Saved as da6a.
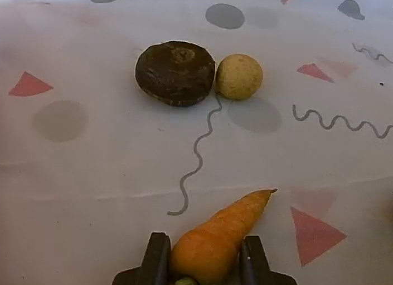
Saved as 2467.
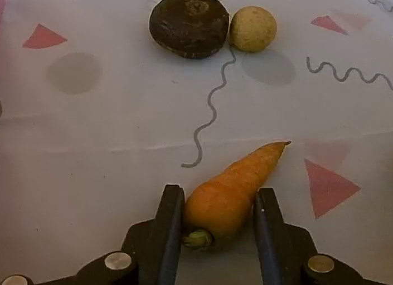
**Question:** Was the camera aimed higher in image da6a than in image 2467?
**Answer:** yes

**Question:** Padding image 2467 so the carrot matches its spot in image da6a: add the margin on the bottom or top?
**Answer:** top

